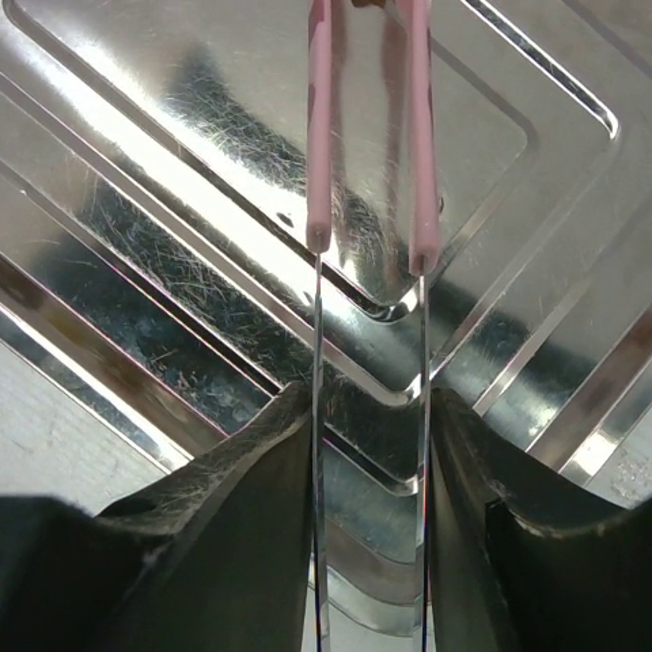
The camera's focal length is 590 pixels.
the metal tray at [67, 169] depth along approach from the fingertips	0.091m.
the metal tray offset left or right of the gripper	Left 0.106m.
